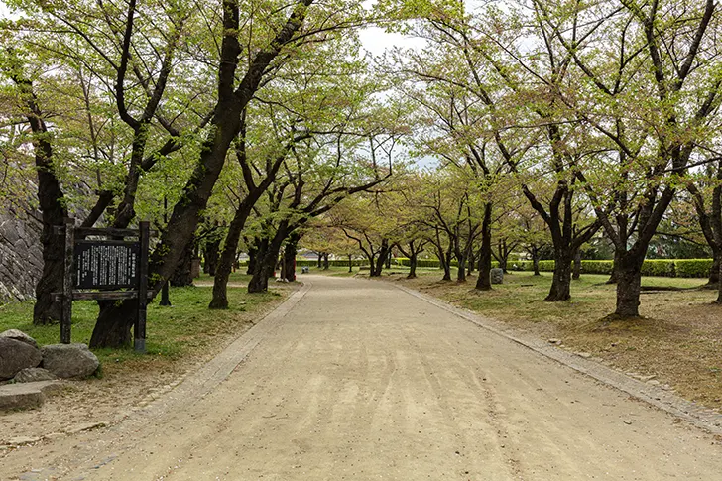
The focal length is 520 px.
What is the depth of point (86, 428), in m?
4.318
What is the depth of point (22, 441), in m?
3.943
